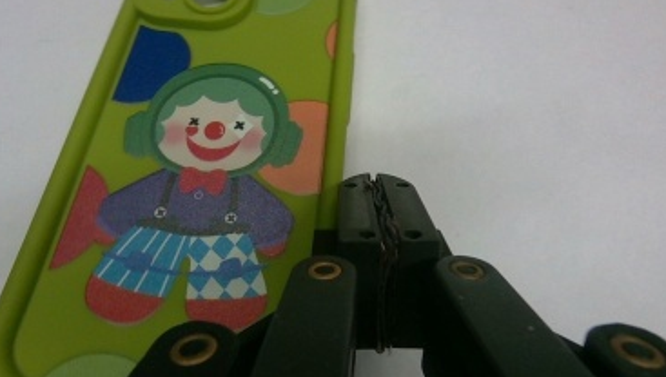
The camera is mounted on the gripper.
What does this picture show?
A black robotic gripper is next to a lime-green phone case with a cartoon clown on it, lying on a plain whitish surface.
Could you work out the distance between the surface at (126, 368) and the phone case at (178, 187), in centimeters?
4.5 centimetres or so.
how much behind the phone case at (178, 187) is the surface at (523, 109)
(in centimeters)
The surface at (523, 109) is farther by 2.7 centimetres.
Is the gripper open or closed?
Closed
Looking at this photo, what's the depth of the surface at (162, 104), in centimeters?
Maybe 11.5 centimetres.
